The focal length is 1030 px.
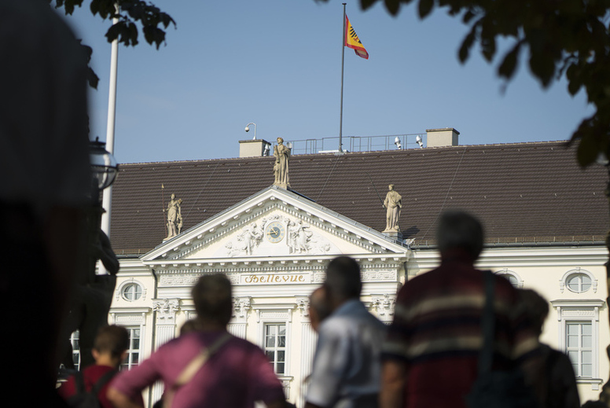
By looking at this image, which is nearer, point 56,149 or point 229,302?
point 56,149

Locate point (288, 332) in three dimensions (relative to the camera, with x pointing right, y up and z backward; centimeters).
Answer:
(-67, -536, -4271)

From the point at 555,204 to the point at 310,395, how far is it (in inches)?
1518

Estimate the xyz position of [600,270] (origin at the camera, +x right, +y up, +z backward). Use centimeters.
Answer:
(1112, -249, -3876)

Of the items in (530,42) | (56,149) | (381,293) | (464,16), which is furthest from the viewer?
(381,293)

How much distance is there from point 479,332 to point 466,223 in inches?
22.9

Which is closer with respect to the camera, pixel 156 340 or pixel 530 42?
pixel 530 42

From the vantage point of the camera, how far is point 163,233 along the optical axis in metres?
46.8

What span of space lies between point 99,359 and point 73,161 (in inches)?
178

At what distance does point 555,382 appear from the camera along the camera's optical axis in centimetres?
548

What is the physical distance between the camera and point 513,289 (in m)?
4.44

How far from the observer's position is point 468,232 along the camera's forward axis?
15.2 feet

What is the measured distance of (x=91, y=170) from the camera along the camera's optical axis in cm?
147

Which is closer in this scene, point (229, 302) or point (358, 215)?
point (229, 302)

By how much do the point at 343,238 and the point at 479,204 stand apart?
621 centimetres

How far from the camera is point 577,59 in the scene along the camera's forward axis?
5.92 m

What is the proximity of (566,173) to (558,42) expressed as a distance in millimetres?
41134

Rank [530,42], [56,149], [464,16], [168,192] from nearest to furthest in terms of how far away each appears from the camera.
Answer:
1. [56,149]
2. [530,42]
3. [464,16]
4. [168,192]

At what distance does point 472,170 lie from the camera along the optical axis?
151 ft

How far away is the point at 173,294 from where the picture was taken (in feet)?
144

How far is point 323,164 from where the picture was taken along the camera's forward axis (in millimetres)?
48993

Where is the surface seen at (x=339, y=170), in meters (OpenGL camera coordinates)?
(1.61, 1.55, -48.16)

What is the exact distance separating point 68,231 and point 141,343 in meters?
43.7
